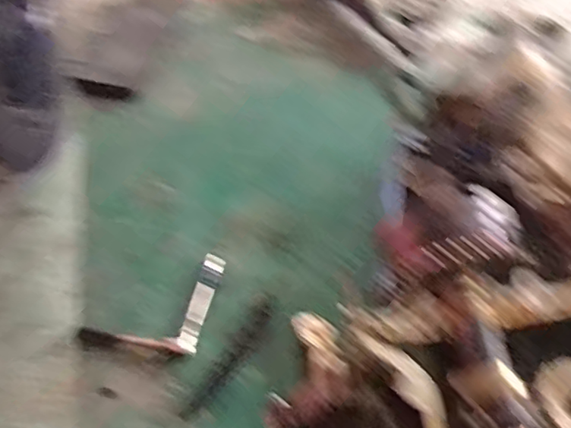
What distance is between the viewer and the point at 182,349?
93.3cm

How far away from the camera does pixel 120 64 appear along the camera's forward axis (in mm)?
1414

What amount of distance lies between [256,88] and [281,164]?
182 millimetres

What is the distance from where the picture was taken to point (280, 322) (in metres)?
0.947

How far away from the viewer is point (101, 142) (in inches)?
46.20

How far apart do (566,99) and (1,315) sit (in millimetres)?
994

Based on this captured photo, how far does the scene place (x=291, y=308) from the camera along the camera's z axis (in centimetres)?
95.3

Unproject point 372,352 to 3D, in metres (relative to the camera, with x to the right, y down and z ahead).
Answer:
(0.052, 0.082, 0.347)

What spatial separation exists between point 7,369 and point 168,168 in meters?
0.494

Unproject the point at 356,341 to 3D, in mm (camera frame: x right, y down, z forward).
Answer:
(42, 76, 348)

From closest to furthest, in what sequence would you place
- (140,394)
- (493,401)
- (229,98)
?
(493,401) → (140,394) → (229,98)

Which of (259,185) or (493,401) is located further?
(259,185)

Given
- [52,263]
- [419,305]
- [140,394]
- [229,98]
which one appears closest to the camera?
[419,305]

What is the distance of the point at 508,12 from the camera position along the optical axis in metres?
1.334

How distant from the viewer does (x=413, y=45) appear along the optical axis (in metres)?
1.251

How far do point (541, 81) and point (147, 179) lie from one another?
75.3cm

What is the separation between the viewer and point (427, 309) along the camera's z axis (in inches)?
14.34

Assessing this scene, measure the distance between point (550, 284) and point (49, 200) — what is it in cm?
97.2

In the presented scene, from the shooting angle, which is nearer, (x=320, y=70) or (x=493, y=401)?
(x=493, y=401)

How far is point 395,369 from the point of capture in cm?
34.5

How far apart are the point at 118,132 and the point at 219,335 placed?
484 millimetres

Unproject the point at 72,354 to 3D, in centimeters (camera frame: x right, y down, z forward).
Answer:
(-34.3, 22.6, 95.3)
